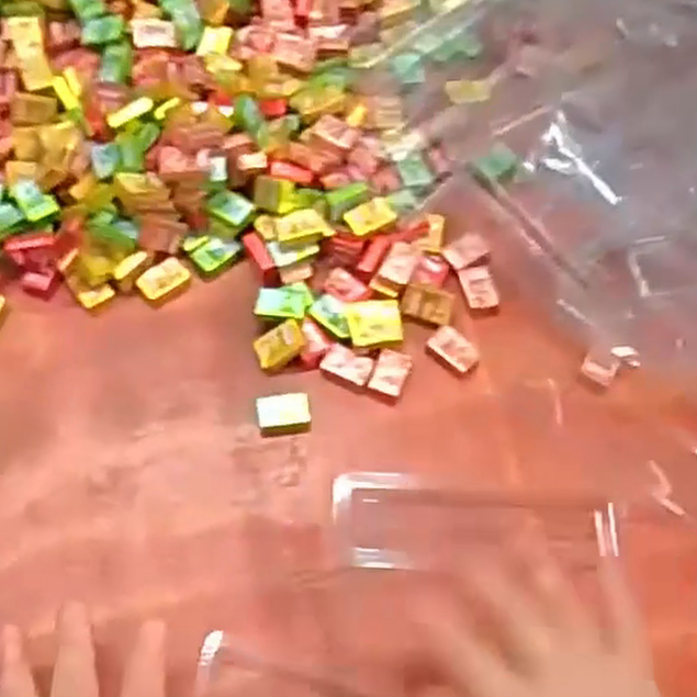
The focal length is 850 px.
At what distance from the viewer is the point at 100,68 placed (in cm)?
51.6

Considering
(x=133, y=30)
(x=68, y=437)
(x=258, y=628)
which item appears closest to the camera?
(x=258, y=628)

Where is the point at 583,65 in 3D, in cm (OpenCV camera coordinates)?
(13.7, -16.6, 53.2)

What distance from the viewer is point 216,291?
464 millimetres

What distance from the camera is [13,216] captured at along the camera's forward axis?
0.446 metres

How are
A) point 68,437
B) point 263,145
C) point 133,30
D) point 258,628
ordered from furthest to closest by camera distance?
point 133,30 → point 263,145 → point 68,437 → point 258,628

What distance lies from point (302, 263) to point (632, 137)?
0.653ft

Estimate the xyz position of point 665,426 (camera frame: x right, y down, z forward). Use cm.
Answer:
(15.7, 4.0, 43.7)

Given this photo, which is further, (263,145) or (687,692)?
(263,145)

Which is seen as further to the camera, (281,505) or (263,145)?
(263,145)

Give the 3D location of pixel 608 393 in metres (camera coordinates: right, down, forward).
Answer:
(0.132, 0.024, 0.447)

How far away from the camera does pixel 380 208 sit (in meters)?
0.471

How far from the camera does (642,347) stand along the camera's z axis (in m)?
0.450

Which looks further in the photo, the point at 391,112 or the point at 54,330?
the point at 391,112

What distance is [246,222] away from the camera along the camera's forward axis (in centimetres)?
46.2

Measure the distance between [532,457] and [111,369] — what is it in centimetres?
22.0

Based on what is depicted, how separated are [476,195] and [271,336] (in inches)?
5.94

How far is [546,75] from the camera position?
53.5 cm

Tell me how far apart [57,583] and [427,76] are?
0.363 metres

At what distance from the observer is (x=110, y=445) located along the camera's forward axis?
41.6cm

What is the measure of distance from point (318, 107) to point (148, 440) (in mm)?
215

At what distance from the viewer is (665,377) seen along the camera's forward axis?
1.460 ft

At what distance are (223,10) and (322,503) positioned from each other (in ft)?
1.033
